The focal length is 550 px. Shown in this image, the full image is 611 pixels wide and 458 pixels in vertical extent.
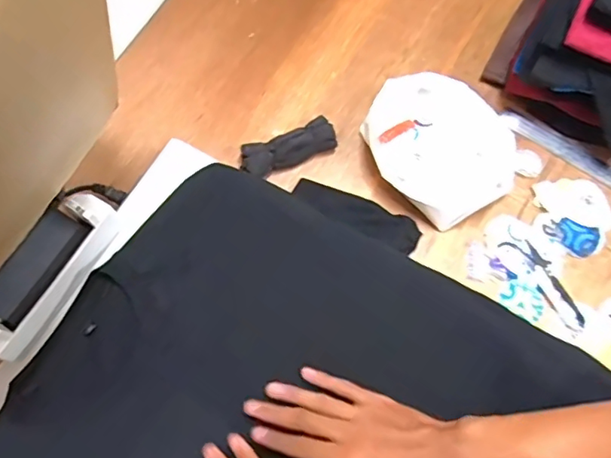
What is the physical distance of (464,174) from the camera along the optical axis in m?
0.720

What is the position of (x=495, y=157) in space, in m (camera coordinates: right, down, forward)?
(0.247, -0.094, 0.720)

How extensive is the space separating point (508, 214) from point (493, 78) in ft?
0.631

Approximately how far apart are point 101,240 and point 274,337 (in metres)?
0.209

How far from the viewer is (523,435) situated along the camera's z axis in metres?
0.430

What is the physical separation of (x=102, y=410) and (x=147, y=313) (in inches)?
3.88

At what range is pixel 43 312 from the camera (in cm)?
54.8

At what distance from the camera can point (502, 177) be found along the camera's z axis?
2.346ft

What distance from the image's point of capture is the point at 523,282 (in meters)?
0.675

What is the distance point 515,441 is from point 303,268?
254 millimetres

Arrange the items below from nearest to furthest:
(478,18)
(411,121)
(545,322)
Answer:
(545,322), (411,121), (478,18)

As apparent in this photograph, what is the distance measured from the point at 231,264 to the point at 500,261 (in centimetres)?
33.8

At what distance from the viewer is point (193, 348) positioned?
537mm

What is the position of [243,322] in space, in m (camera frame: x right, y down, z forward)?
(-0.063, 0.094, 0.554)

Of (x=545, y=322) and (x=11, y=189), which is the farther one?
(x=545, y=322)

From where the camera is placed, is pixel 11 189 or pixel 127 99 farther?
pixel 127 99

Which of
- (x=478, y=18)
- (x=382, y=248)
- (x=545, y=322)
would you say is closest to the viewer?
(x=382, y=248)

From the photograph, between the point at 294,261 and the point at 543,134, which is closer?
the point at 294,261

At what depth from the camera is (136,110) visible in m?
0.752

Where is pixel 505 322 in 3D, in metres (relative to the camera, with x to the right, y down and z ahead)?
(0.203, 0.094, 0.560)

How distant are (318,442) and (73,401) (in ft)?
0.766

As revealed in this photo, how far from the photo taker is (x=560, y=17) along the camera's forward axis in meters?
0.649

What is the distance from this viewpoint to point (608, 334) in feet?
2.151
